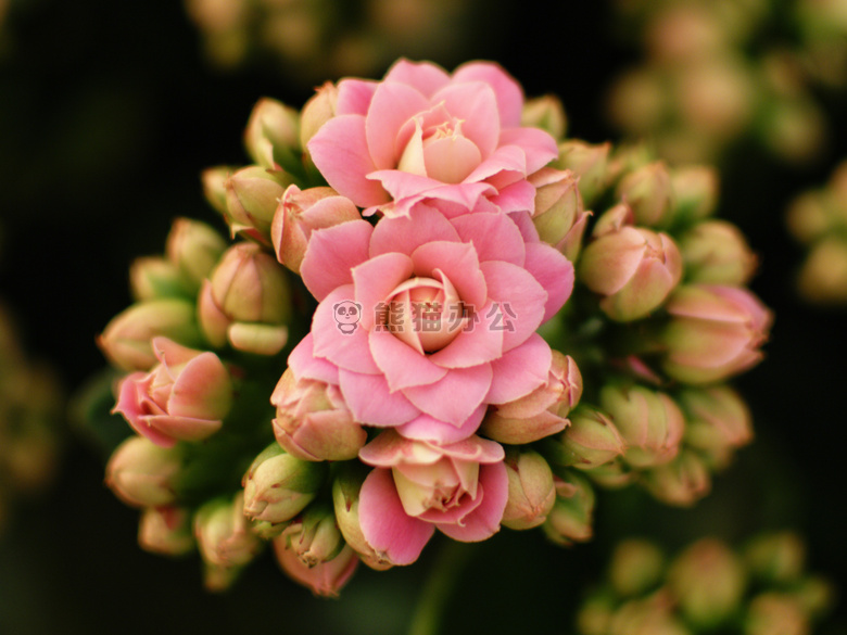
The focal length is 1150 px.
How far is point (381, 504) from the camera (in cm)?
6.0
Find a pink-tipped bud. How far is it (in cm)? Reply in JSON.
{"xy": [177, 395], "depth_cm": 6.3}
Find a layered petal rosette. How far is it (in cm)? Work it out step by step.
Location: (431, 317)
Endpoints: (296, 347), (568, 295)
Size in the image = √((568 - 296)² + (347 - 295)²) = 277 px
Physical size ≈ 1.4 cm
Depth = focal length · physical size / size in the image = 1150 · 1.4 / 277 = 5.8 cm
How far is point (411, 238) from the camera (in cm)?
6.0
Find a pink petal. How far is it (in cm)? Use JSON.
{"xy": [390, 520], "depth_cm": 6.0}
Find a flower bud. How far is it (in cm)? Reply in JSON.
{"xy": [245, 301], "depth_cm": 6.5}
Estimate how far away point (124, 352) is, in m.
0.069
